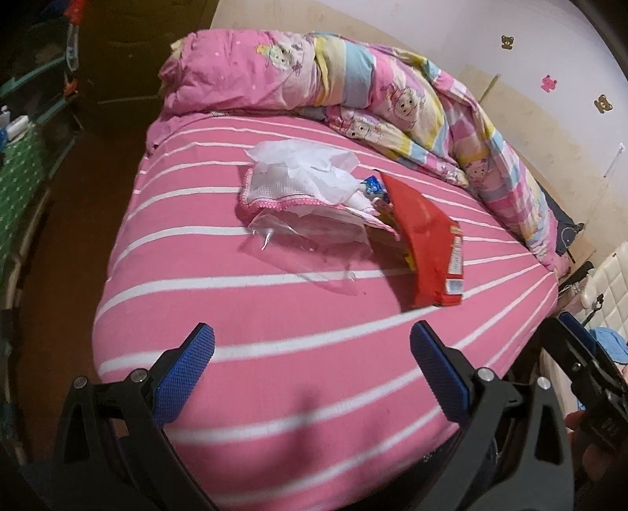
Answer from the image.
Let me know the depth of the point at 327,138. 20.7 inches
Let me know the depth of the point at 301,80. 17.9 inches
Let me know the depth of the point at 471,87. 56.4 inches
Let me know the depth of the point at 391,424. 7.7 inches
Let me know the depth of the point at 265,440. 5.9 inches
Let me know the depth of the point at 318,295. 9.6 inches
